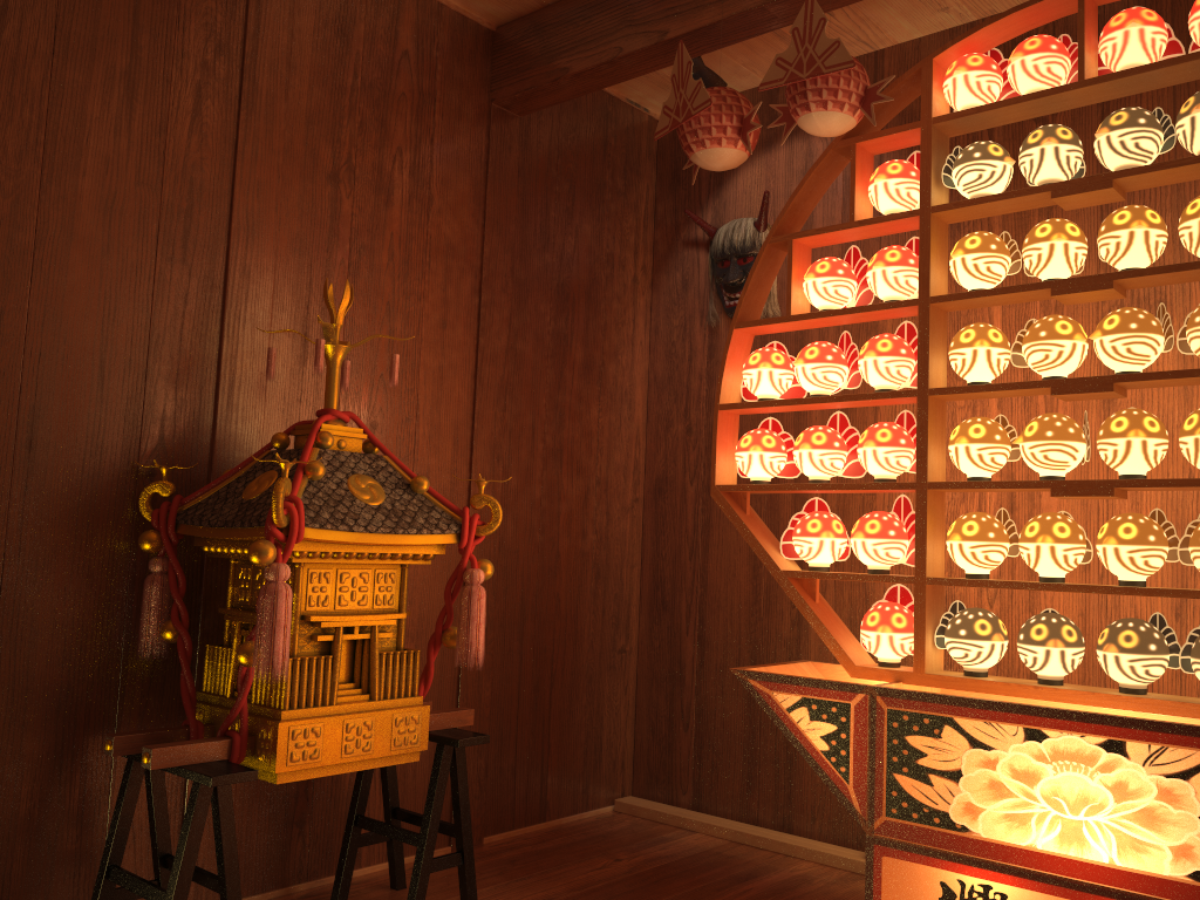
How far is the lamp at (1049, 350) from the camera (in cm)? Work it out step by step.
Opposite edges: (1019, 346), (1089, 346)
Physical span ≈ 15.5 cm
Span in the image = 1089 − 1019 = 70 px
Focal length ≈ 1040 px
Distance from the camera = focal length × physical span / span in the image = 1040 × 15.5 / 70 = 230.3 cm
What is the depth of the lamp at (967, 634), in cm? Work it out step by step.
Opposite edges: (944, 613), (997, 663)
Physical span ≈ 16.7 cm
Span in the image = √((997 − 944)² + (663 − 613)²) = 73 px
Distance from the camera = focal length × physical span / span in the image = 1040 × 16.7 / 73 = 237.9 cm
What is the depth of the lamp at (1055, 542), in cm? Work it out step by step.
Opposite edges: (1031, 517), (1072, 570)
Physical span ≈ 14.6 cm
Span in the image = √((1072 − 1031)² + (570 − 517)²) = 67 px
Distance from the camera = focal length × physical span / span in the image = 1040 × 14.6 / 67 = 226.6 cm
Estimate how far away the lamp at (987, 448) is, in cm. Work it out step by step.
Opposite edges: (948, 451), (1019, 451)
Physical span ≈ 16.4 cm
Span in the image = 1019 − 948 = 71 px
Distance from the camera = focal length × physical span / span in the image = 1040 × 16.4 / 71 = 240.2 cm
